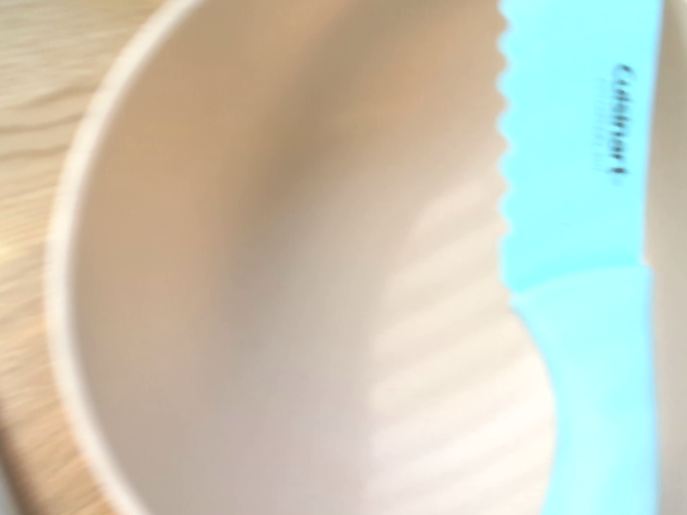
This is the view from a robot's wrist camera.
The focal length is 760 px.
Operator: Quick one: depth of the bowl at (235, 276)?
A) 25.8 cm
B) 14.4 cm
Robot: A)
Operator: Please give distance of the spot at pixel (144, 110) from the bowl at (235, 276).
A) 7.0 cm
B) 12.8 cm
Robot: A)
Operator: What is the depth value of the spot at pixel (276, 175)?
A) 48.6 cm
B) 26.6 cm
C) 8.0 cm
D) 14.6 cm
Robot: B)
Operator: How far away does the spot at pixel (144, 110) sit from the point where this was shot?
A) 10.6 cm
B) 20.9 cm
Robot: B)
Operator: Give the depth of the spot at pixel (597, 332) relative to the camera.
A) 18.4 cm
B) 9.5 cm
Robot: A)
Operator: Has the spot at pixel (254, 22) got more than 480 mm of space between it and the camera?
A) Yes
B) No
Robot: B)
